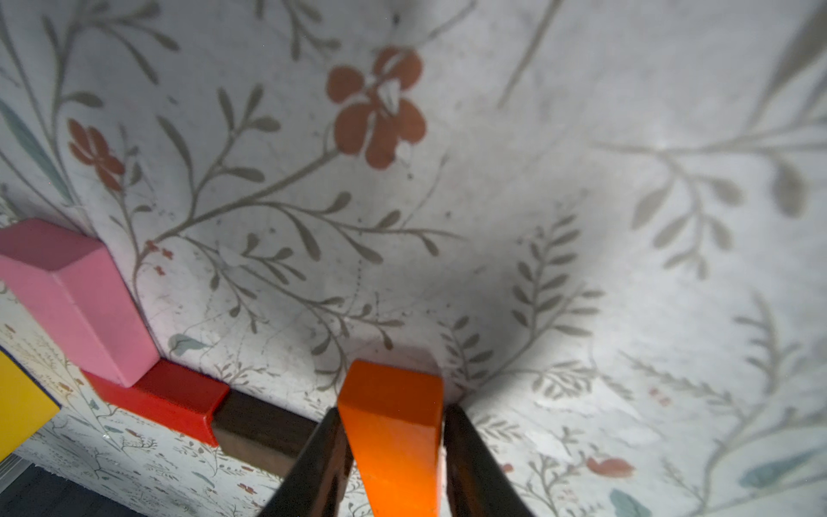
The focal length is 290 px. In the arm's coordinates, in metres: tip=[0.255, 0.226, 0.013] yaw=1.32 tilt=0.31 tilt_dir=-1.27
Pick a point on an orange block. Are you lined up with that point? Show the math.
Orange block: at (394, 447)
Spot straight below the gripper: (403, 419)
Gap right in the picture ≈ -0.001 m
Gap up in the picture ≈ 0.001 m
Picture right, in the arm's axes = (cos(yaw), sin(yaw)) = (cos(1.32), sin(1.32)) = (0.248, 0.969)
Picture up, in the arm's axes = (-sin(yaw), cos(yaw)) = (-0.969, 0.248)
Move = gap right × picture right + gap up × picture up = -0.001 × (0.248, 0.969) + 0.001 × (-0.969, 0.248) = (-0.001, -0.001) m
Goal = tip + move = (0.255, 0.226) + (-0.001, -0.001) = (0.254, 0.225) m
Length of the move = √((-0.001)² + (-0.001)²) = 0.001 m
Lined up (within 0.02 m)? 0.001 < 0.02, so yes
